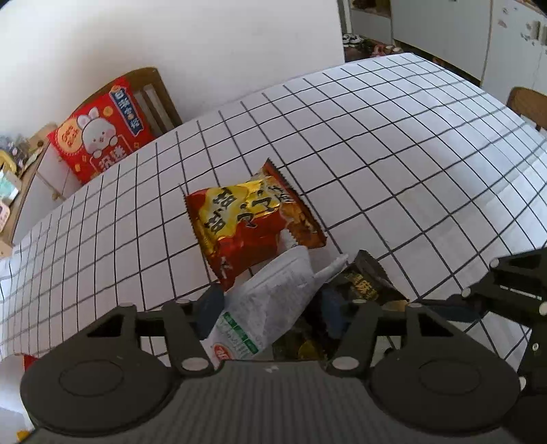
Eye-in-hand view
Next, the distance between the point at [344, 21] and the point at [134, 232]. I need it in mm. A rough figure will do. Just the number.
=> 3015
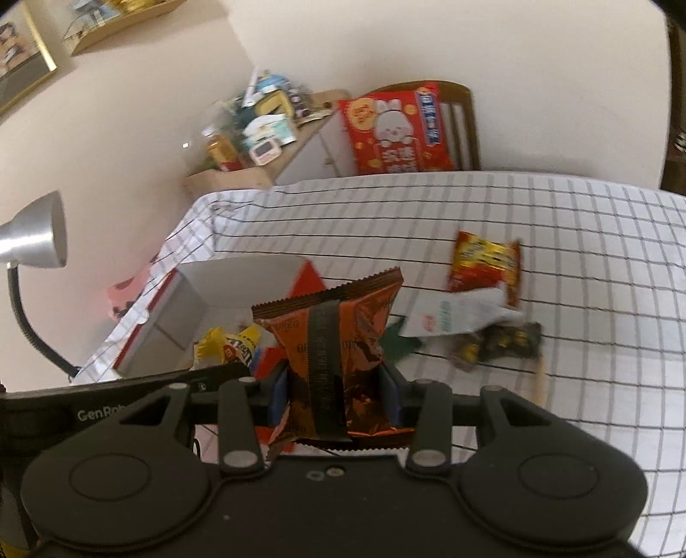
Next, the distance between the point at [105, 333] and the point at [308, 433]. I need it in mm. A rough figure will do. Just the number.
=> 874
